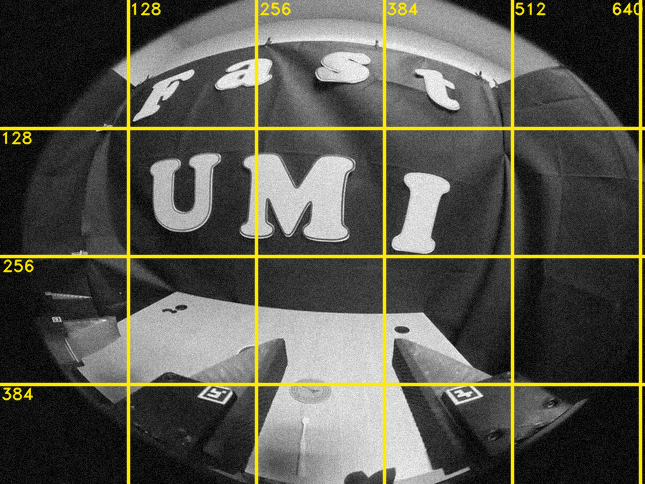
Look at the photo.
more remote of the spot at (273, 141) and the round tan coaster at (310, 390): the spot at (273, 141)
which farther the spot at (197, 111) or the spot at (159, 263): the spot at (159, 263)
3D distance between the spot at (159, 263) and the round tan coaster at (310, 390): 0.784 metres
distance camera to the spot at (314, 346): 0.537 metres
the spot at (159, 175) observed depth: 0.590 metres
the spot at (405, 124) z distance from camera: 0.606 metres
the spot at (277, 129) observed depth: 0.592 metres
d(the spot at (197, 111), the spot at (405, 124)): 0.750 metres
